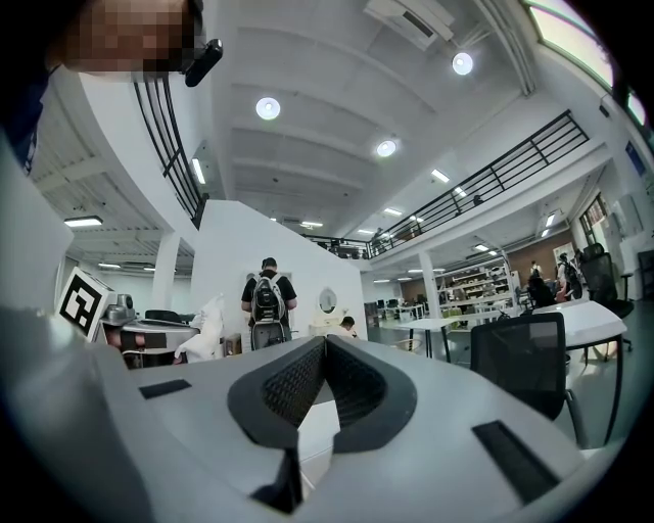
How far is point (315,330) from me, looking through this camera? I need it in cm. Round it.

Roughly 294cm.

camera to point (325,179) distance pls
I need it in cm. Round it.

I'd estimate 588cm.

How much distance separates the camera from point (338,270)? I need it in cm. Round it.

Close to 386cm.

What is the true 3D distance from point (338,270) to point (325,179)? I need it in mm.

4114mm or so.

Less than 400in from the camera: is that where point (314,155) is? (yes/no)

yes

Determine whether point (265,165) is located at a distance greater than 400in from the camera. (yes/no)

no

